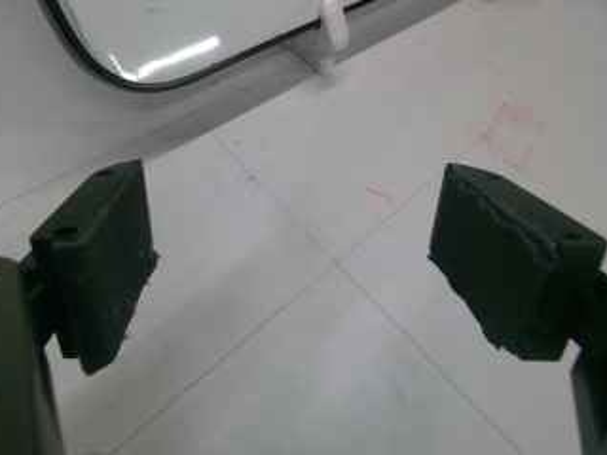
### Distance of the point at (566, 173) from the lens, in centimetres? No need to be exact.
Roughly 22 centimetres.

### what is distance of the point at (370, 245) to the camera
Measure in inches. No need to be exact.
Around 7 inches.

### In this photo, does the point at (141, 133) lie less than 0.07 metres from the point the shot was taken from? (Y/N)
N

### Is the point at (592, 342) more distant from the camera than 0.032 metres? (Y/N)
Y

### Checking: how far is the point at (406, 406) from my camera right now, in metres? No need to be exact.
Somewhere near 0.14 metres.

